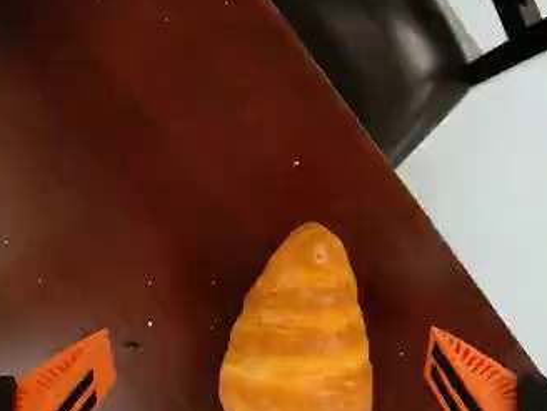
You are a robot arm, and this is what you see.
> What's the distance to the surface at column 115, row 249 from the camera position?
1) 194mm 2) 125mm
1
> In this photo, does the surface at column 356, row 189 lie less than 300mm from the point the shot was taken from?
1) Yes 2) No
1
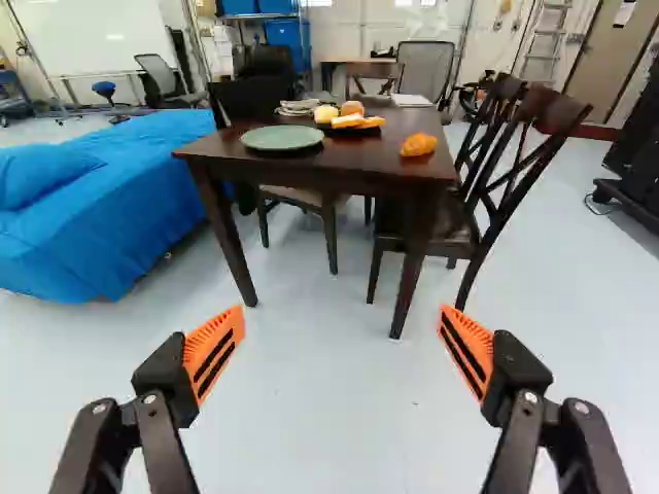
> What's the distance to the surface at column 229, row 50 from the camera position?
1) 6412mm 2) 3345mm
2
> In this photo, does the surface at column 483, row 114 lie less than 500mm from the point the shot was taken from?
1) No 2) Yes
1
